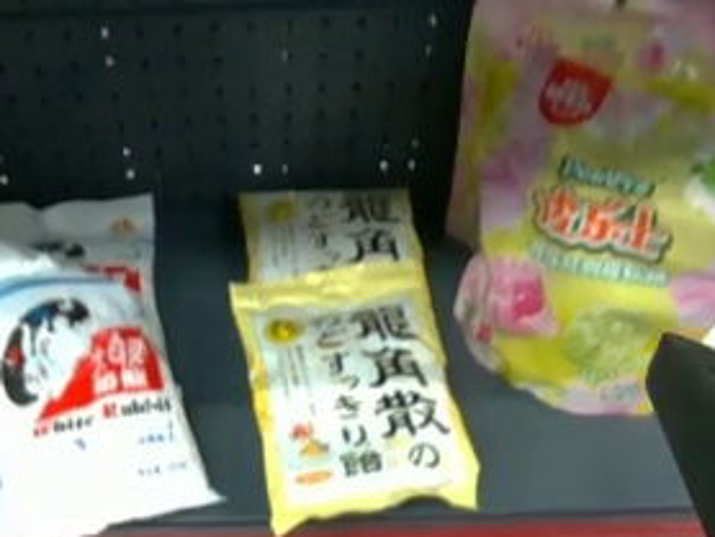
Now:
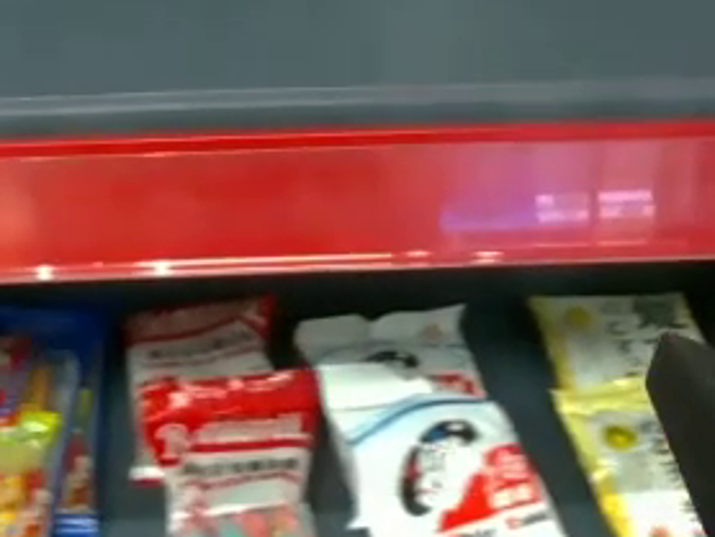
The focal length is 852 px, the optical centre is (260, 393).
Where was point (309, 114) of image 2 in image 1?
out of view
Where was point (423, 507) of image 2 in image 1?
[28, 396]
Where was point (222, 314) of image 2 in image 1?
out of view
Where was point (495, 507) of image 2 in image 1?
[95, 394]
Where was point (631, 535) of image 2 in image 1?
[271, 433]
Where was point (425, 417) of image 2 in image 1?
[32, 296]
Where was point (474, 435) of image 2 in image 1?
[85, 316]
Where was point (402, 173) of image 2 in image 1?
out of view
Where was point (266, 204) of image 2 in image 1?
out of view
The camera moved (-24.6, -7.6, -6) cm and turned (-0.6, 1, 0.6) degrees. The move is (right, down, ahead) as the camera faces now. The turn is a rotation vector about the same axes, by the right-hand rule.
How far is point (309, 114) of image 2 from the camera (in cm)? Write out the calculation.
Match in image 1: out of view, so can't triangulate
Depth ≈ 22.0 cm
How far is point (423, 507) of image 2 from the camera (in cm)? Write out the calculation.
Match in image 1: (28, 396)
Lens distortion: small
Without the rotation = (28, 396) rotated by (0.6, -1, -0.6) degrees = (12, 390)
Parallax in x = 12 - 423 = -411 px
Pixels from centre = 12 - 260 = -248 px
Depth = (focal length × move right - pixels from centre × move ahead) / parallax = (852 × (-24.6) - (-248) × (-6)) / (-411) = (-20959.2 - 1488) / (-411) = -22447.2 / (-411) = 54.6 cm
